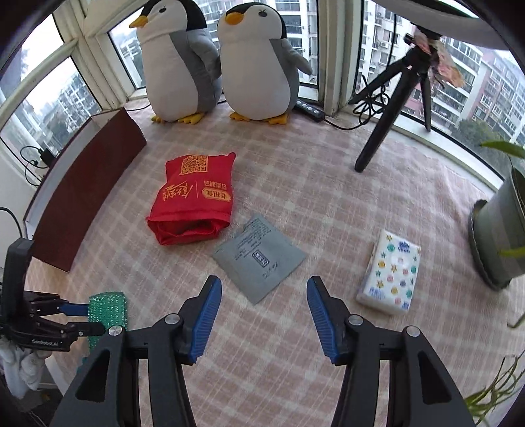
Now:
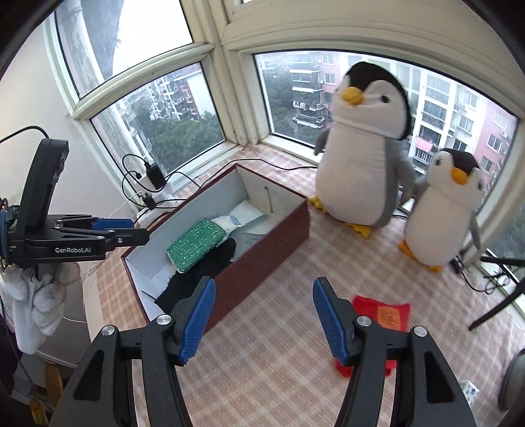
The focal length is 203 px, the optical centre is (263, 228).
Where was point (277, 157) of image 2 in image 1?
[139, 104]
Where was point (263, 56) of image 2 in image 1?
[114, 30]
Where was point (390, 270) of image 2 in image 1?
[219, 137]
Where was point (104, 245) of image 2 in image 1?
moved
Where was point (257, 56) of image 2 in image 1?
[110, 33]
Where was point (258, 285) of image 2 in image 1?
[106, 196]
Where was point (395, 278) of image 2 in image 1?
[225, 141]
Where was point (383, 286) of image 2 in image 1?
[209, 152]
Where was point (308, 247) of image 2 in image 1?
[144, 151]
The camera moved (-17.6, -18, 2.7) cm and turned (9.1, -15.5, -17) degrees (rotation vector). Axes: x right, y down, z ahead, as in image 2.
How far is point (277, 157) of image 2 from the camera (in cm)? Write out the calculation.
In image 1: (139, 104)
Lens distortion: too large to triangulate
Estimated depth ~ 57.6 cm
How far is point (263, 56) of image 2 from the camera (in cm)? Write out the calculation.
In image 1: (114, 30)
Lens distortion: too large to triangulate
Estimated depth ~ 40.8 cm
